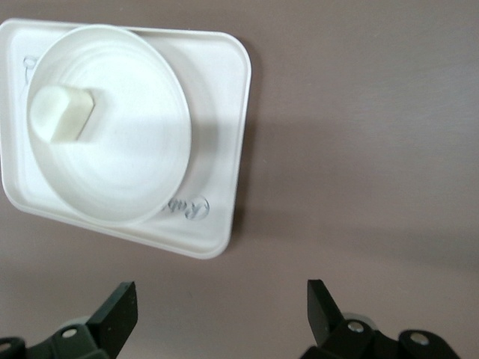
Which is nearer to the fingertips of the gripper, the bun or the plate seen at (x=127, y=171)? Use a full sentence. Between the bun and the plate, the closer to the fingers is the plate.
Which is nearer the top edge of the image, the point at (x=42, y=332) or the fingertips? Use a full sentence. The fingertips are closer to the top edge than the point at (x=42, y=332).
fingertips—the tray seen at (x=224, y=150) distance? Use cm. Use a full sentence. From the fingertips, the distance to the tray comes to 15.0 cm.
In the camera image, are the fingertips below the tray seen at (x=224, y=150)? Yes.
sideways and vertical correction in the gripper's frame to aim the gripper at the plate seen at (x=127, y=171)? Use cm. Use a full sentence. In the gripper frame, pointing the fingers straight at the plate seen at (x=127, y=171) calls for a shift of 11.4 cm left and 5.1 cm up.
